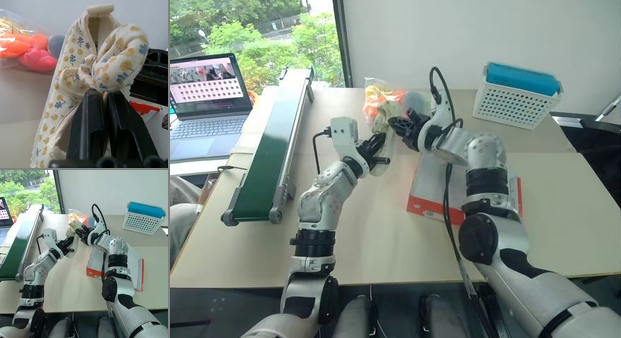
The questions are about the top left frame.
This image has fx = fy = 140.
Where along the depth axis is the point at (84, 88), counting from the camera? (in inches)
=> Approx. 4.3 in.
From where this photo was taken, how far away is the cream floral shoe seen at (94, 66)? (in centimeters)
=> Approx. 7.8 cm.
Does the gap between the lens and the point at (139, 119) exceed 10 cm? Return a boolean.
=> False
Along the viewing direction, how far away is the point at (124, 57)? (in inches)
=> Approx. 2.4 in.
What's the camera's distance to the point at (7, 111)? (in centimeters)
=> Approx. 23.9 cm.
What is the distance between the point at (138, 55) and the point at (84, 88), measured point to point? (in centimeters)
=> Approx. 5.7 cm.
